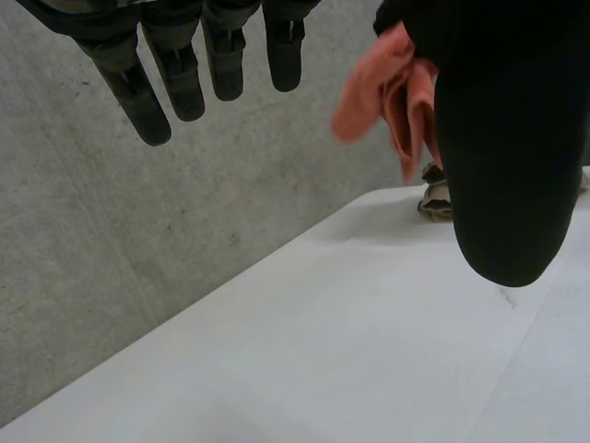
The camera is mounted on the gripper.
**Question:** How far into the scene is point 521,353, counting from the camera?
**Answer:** 12.3 in

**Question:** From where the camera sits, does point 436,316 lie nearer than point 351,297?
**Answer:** yes

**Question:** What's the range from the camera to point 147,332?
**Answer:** 25.4 in

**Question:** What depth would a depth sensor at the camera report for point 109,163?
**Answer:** 23.9 in

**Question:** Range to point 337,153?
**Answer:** 37.4 in

